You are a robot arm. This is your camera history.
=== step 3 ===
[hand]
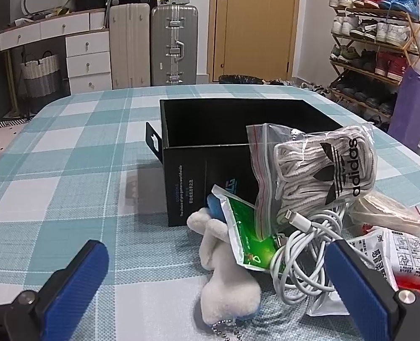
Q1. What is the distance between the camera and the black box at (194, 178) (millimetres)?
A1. about 192mm

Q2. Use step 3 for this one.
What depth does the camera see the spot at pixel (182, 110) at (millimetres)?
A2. about 278mm

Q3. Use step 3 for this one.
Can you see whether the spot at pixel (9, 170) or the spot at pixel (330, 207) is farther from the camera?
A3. the spot at pixel (9, 170)

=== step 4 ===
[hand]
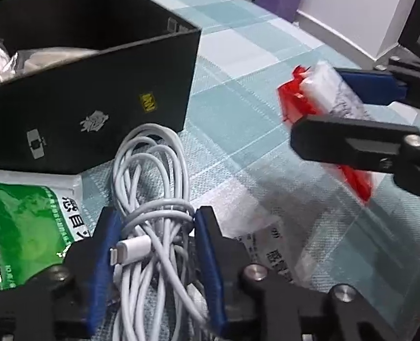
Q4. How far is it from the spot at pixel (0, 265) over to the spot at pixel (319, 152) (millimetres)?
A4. about 129mm

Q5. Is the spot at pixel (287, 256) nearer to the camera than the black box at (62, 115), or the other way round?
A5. the black box at (62, 115)

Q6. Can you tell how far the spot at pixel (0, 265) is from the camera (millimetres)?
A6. about 87mm

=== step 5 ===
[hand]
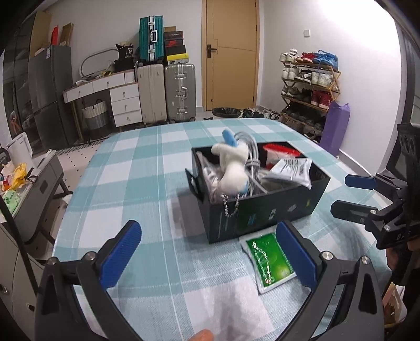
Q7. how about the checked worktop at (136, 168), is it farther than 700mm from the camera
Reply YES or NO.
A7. NO

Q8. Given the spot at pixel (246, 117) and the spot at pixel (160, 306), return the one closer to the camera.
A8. the spot at pixel (160, 306)

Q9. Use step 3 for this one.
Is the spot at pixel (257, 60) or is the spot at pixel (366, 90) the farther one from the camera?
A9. the spot at pixel (257, 60)

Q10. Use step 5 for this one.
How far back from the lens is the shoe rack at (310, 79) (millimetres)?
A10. about 1109mm

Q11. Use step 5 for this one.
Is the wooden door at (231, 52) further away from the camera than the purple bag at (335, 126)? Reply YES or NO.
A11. YES

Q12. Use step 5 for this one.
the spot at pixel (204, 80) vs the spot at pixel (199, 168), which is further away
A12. the spot at pixel (204, 80)

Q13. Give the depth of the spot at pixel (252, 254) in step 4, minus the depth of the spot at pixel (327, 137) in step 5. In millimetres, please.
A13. -974mm

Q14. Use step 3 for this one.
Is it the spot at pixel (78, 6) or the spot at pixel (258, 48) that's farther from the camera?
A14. the spot at pixel (258, 48)

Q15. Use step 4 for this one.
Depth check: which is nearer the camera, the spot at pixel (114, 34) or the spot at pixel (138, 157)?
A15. the spot at pixel (138, 157)

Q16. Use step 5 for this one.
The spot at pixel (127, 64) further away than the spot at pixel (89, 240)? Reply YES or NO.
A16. YES

